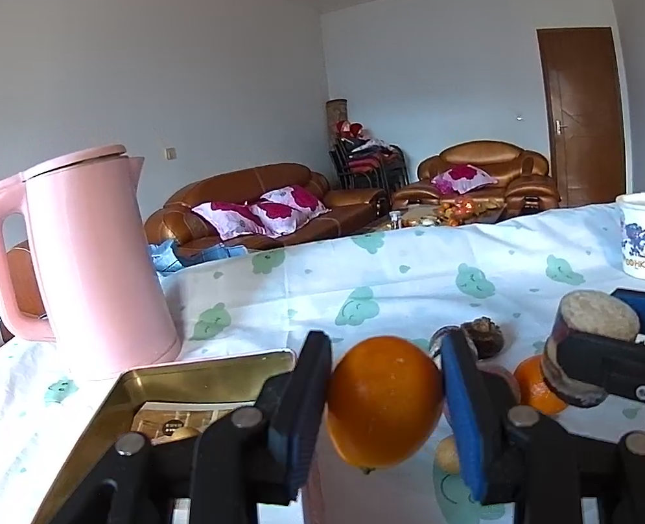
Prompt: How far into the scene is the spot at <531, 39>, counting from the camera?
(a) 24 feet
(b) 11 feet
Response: (b) 11 feet

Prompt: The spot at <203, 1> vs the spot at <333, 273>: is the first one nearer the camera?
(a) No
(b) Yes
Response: (a) No

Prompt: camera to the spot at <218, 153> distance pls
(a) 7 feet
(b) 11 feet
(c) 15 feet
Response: (b) 11 feet

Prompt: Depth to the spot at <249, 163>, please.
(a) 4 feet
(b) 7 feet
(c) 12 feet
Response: (c) 12 feet

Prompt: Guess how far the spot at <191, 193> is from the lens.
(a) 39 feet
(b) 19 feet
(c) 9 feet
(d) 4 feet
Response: (c) 9 feet

